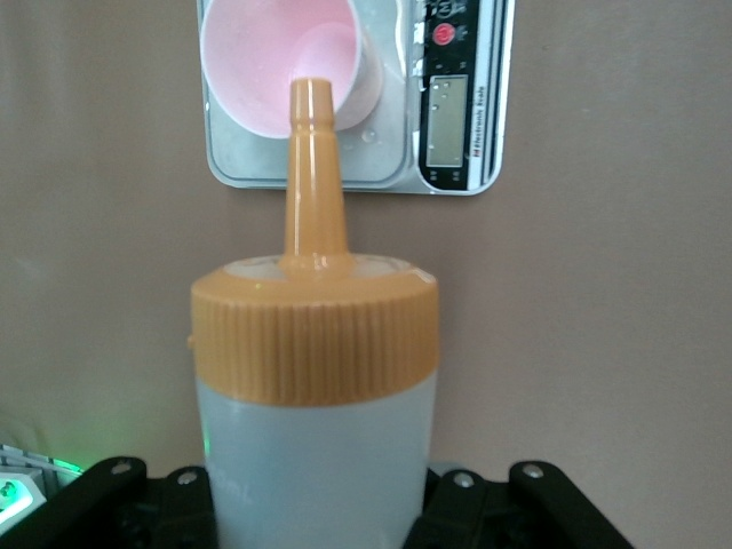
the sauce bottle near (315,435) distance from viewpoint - 7 cm
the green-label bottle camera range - not found
